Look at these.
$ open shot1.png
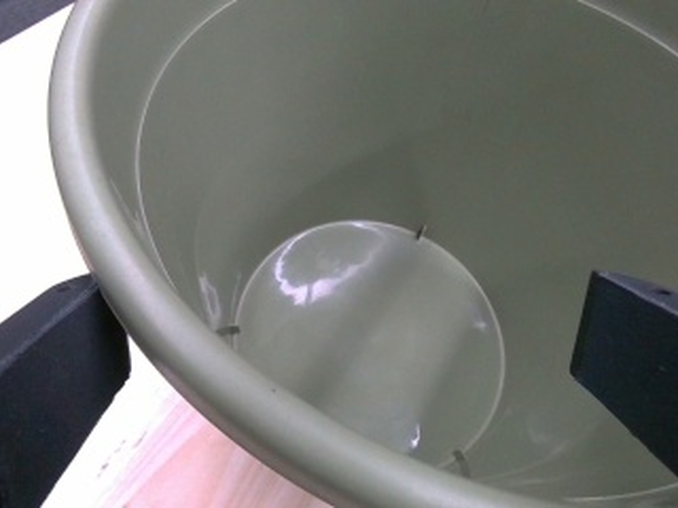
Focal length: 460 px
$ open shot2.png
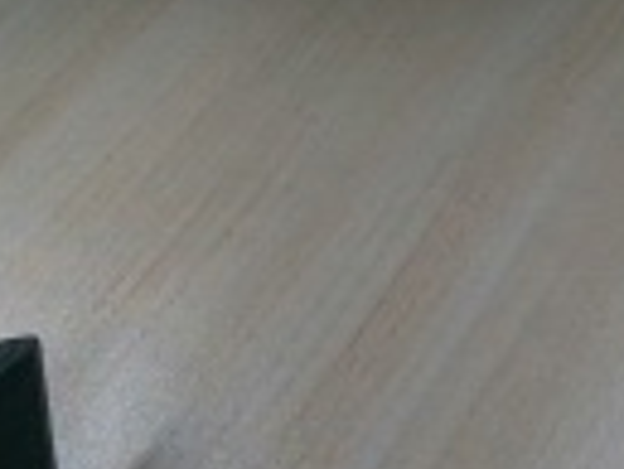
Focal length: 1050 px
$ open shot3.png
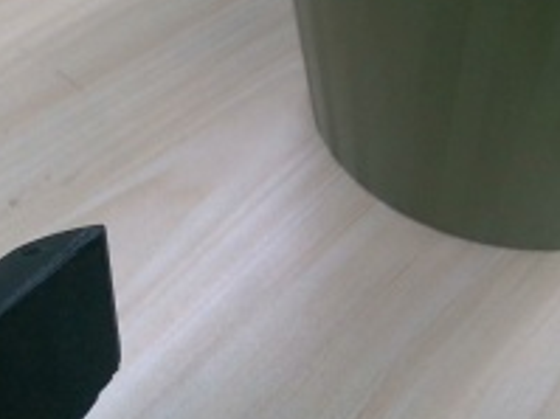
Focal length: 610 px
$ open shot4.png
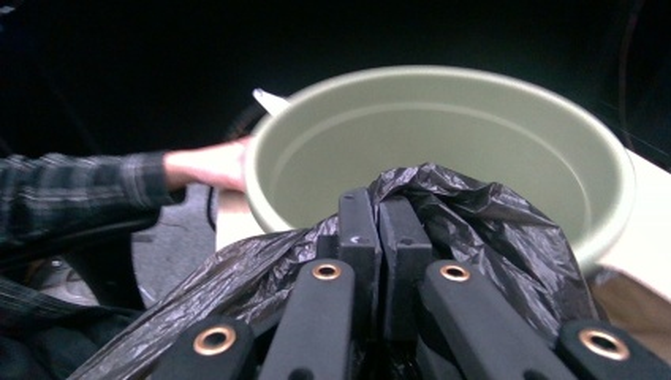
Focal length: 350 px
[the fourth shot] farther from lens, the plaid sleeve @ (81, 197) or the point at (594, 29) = The point at (594, 29)
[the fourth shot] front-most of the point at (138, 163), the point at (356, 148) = The point at (356, 148)
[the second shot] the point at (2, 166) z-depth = 13 cm
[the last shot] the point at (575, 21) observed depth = 131 cm
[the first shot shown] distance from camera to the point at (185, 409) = 25 cm
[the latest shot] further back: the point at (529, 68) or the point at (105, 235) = The point at (529, 68)
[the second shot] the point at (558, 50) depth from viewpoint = 12 cm
